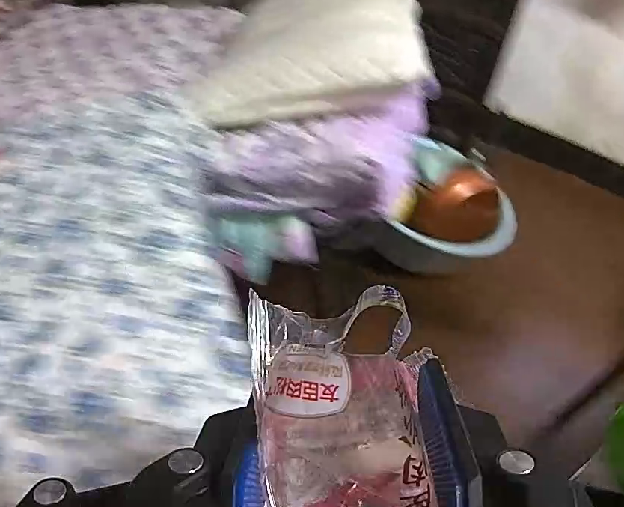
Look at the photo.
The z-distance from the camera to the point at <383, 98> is 577 millimeters.
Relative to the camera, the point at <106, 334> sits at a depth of 264 millimeters.
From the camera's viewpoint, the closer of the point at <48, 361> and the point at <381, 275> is the point at <48, 361>.
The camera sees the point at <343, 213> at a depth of 610 millimeters.
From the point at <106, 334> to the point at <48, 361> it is 43 millimeters.
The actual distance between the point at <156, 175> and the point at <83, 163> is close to 78 millimeters.
